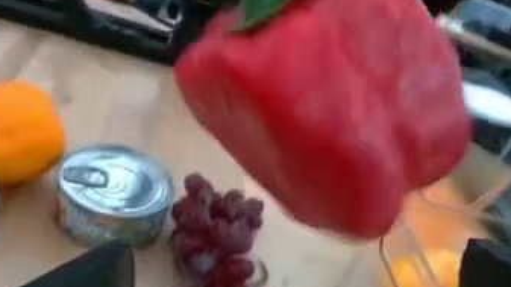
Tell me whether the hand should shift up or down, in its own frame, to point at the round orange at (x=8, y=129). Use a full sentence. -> To aim directly at the round orange at (x=8, y=129), the end effector must shift, in its own frame, down.
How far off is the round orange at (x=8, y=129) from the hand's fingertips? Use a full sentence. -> The round orange at (x=8, y=129) lies roughly 282 mm from the fingertips.
